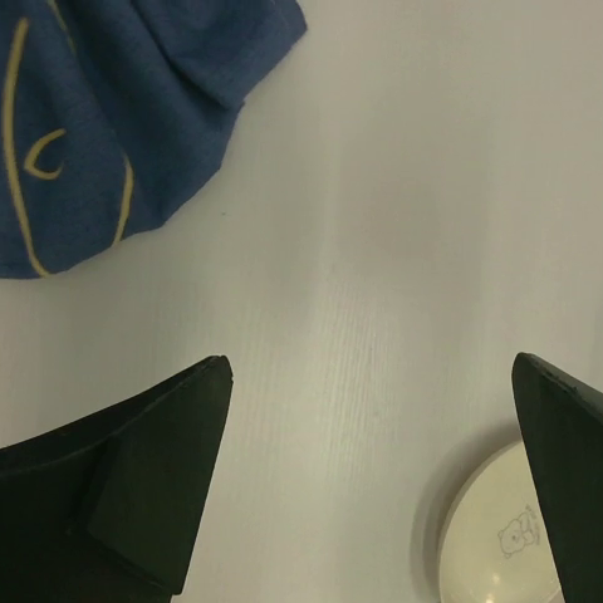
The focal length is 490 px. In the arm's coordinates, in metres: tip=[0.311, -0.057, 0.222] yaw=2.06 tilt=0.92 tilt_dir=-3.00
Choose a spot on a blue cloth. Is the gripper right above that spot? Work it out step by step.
Blue cloth: pixel (102, 103)
Spot straight below the gripper: (252, 323)
Gap right in the picture ≈ -0.089 m
Gap up in the picture ≈ 0.131 m
Picture right, in the arm's axes = (cos(yaw), sin(yaw)) = (cos(2.06), sin(2.06)) = (-0.470, 0.883)
Picture up, in the arm's axes = (-sin(yaw), cos(yaw)) = (-0.883, -0.470)
Move = gap right · picture right + gap up · picture up = -0.089 · (-0.470, 0.883) + 0.131 · (-0.883, -0.470) = (-0.074, -0.140) m
Goal = tip + move = (0.311, -0.057) + (-0.074, -0.140) = (0.237, -0.197) m
Length of the move = √((-0.074)² + (-0.140)²) = 0.158 m
Lined up (within 0.02 m)? 0.158 ≥ 0.02, so no
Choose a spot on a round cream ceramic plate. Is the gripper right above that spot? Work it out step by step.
Round cream ceramic plate: pixel (495, 559)
Spot straight below the gripper: (252, 323)
Gap right in the picture ≈ 0.215 m
Gap up in the picture ≈ -0.218 m
Picture right, in the arm's axes = (cos(yaw), sin(yaw)) = (cos(2.06), sin(2.06)) = (-0.470, 0.883)
Picture up, in the arm's axes = (-sin(yaw), cos(yaw)) = (-0.883, -0.470)
Move = gap right · picture right + gap up · picture up = 0.215 · (-0.470, 0.883) + (-0.218) · (-0.883, -0.470) = (0.091, 0.292) m
Goal = tip + move = (0.311, -0.057) + (0.091, 0.292) = (0.402, 0.235) m
Length of the move = √(0.091² + 0.292²) = 0.306 m
Lined up (within 0.02 m)? 0.306 ≥ 0.02, so no
